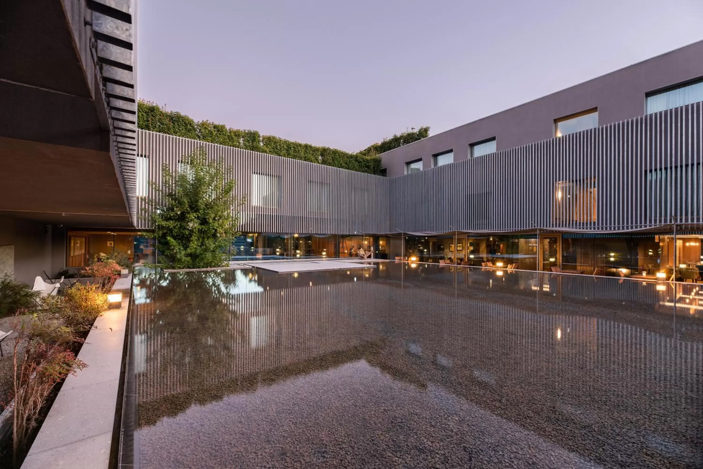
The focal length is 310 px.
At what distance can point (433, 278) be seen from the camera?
1160cm

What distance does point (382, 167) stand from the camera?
84.4 feet

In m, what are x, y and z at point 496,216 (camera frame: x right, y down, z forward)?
(8.16, -1.04, 17.55)

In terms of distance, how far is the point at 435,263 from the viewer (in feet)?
67.2

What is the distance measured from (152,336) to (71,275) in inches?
432

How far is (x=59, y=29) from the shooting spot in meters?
1.14

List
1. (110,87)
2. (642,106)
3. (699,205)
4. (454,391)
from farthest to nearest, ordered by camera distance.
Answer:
1. (642,106)
2. (699,205)
3. (454,391)
4. (110,87)

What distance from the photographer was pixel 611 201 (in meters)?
13.6

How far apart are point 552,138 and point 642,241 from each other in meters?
6.23

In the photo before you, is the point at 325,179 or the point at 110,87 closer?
the point at 110,87

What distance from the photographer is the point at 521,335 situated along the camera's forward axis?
4.55 meters

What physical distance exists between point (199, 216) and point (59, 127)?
12255mm

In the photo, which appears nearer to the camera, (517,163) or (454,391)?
(454,391)

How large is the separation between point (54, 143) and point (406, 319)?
4982mm

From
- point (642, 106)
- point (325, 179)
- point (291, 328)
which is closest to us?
point (291, 328)

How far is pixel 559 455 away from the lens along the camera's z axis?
1.99 m

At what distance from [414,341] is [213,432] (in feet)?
9.03

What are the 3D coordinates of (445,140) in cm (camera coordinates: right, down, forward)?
(638, -638, 2123)

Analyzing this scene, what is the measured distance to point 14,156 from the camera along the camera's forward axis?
99.0 inches

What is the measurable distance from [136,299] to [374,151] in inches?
1005

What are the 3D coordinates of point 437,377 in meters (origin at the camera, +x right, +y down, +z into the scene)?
(0.86, 1.43, 3.12)

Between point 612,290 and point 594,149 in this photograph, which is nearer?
point 612,290

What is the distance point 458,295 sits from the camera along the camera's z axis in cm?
796
